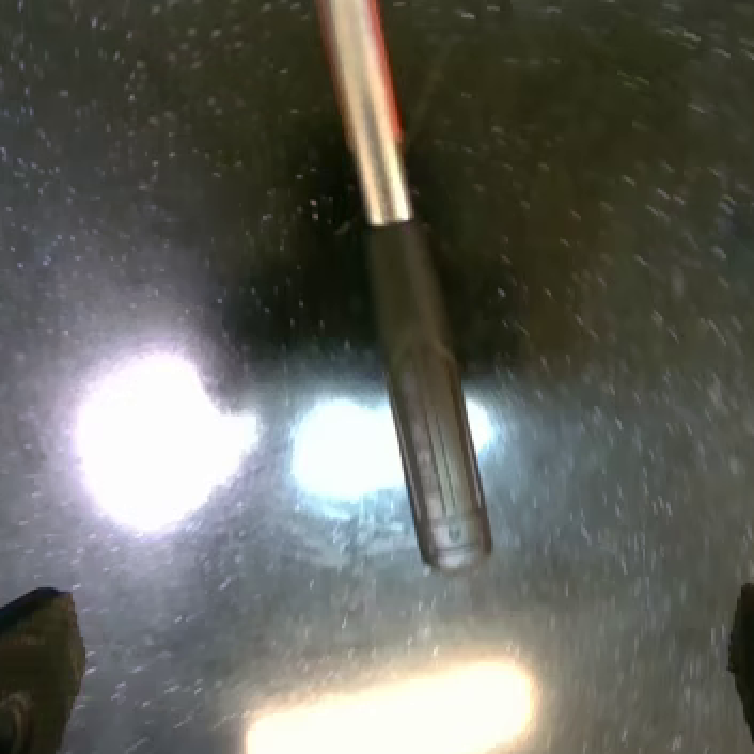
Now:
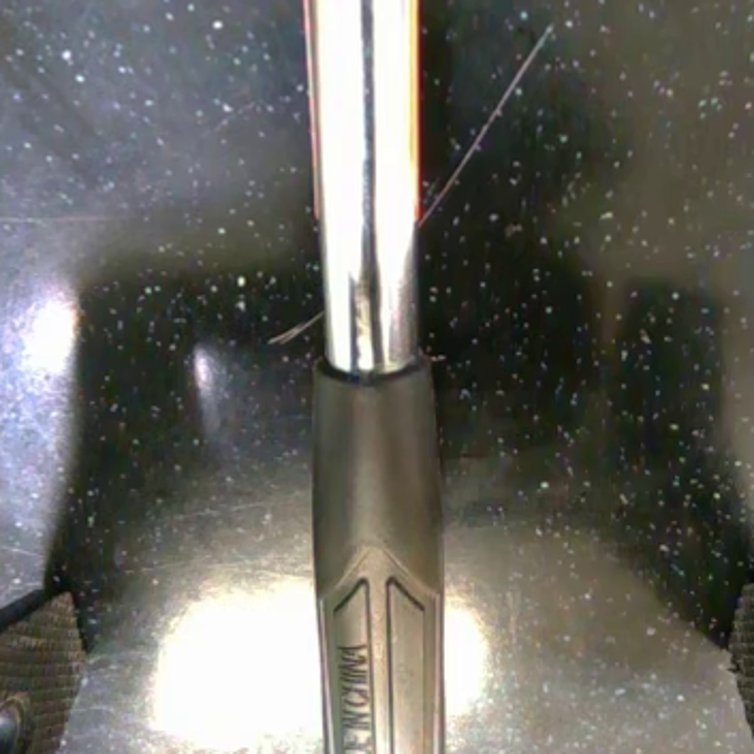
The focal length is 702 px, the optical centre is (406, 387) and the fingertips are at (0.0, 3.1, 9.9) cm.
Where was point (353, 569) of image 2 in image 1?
[405, 343]
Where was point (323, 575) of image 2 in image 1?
[388, 356]
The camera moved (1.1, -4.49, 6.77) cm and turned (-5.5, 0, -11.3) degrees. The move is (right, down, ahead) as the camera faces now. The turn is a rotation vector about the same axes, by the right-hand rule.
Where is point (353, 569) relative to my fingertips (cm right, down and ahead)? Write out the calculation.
In image 1: (405, 343)
Lens distortion: small
Without the rotation = (405, 343) rotated by (5.5, 0, 11.3) degrees = (420, 276)
Disparity in y = 276 − 569 = -293 px
Pixels from centre = 276 − 387 = -111 px
Depth = (focal length × move down − pixels from centre × move ahead) / disparity = (702 × (-4.49) − (-111) × 6.77) / (-293) = (-3151.98 − (-751.47)) / (-293) = -2400.51 / (-293) = 8.2 cm
Right of the camera = (x − centre x) × depth / focal length = (353 − 406) × 8.2 / 702 = -0.6 cm
Down from the camera = (y − centre y) × depth / focal length = (569 − 387) × 8.2 / 702 = 2.1 cm
From the fingertips = (right, down, depth) − fingertips = (-0.6, 2.1, 8.2) − (0.0, 3.1, 9.9) = (-0.6, -1.0, -1.7) cm
Is that point where the fingertips would close? maybe
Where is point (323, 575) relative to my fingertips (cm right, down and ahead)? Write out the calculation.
In image 1: (388, 356)
Lens distortion: small
Without the rotation = (388, 356) rotated by (5.5, 0, 11.3) degrees = (401, 285)
Disparity in y = 285 − 575 = -290 px
Pixels from centre = 285 − 387 = -102 px
Depth = (focal length × move down − pixels from centre × move ahead) / disparity = (702 × (-4.49) − (-102) × 6.77) / (-290) = (-3151.98 − (-690.54)) / (-290) = -2461.44 / (-290) = 8.5 cm
Right of the camera = (x − centre x) × depth / focal length = (323 − 406) × 8.5 / 702 = -1.0 cm
Down from the camera = (y − centre y) × depth / focal length = (575 − 387) × 8.5 / 702 = 2.3 cm
From the fingertips = (right, down, depth) − fingertips = (-1.0, 2.3, 8.5) − (0.0, 3.1, 9.9) = (-1.0, -0.8, -1.4) cm
Is that point where the fingertips would close? maybe
